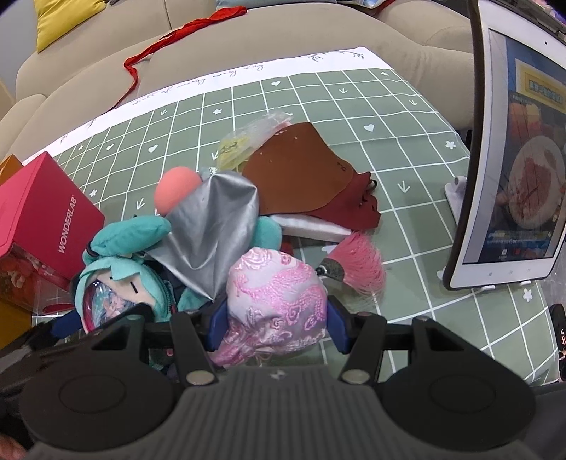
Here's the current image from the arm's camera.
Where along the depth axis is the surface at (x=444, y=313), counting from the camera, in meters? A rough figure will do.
0.18m
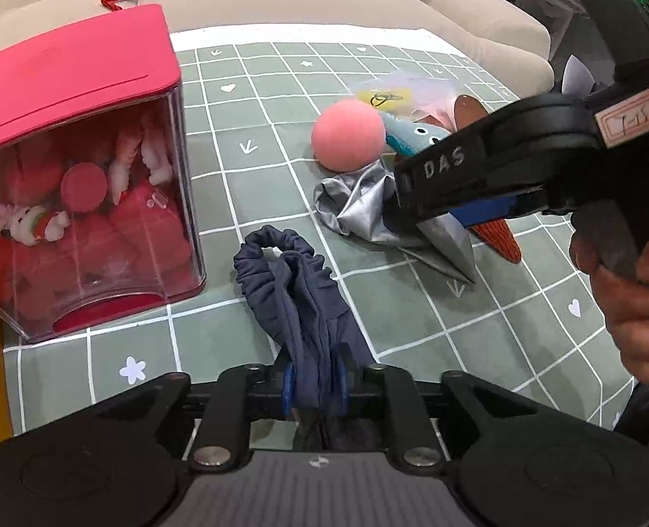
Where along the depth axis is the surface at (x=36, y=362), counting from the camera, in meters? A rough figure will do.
0.13m
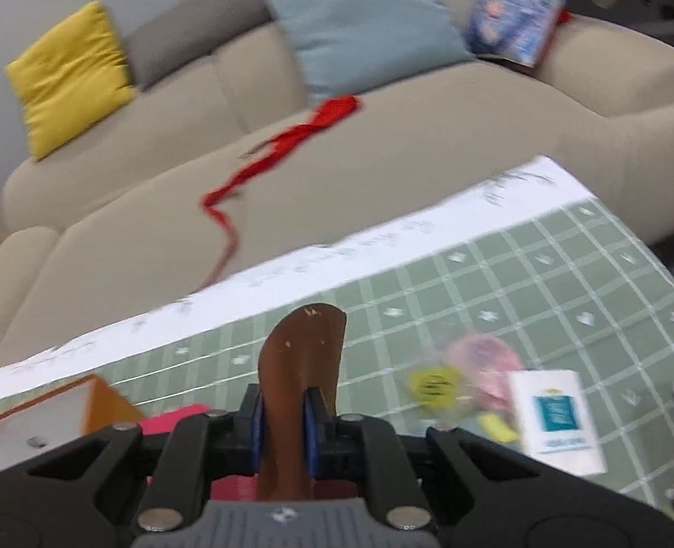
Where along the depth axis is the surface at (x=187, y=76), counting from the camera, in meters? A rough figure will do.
1.08m
